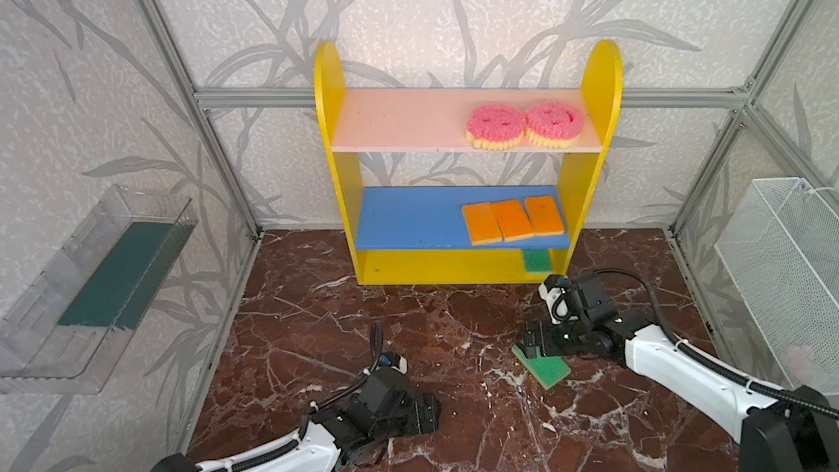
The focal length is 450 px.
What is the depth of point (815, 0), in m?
0.804
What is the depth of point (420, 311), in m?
1.063
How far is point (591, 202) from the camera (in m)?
0.915
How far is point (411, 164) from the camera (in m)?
1.128
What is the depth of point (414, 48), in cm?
90.7
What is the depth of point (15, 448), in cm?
59.5
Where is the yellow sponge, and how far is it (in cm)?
(483, 225), 104.2 cm
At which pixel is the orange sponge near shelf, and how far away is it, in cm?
(545, 218), 103.9 cm
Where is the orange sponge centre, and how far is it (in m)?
(512, 220), 1.038 m
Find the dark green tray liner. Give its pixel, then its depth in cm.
(130, 279), 65.0 cm
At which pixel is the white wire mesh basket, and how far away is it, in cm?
(838, 317), 62.7 cm
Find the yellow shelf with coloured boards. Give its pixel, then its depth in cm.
(401, 235), 101.8 cm
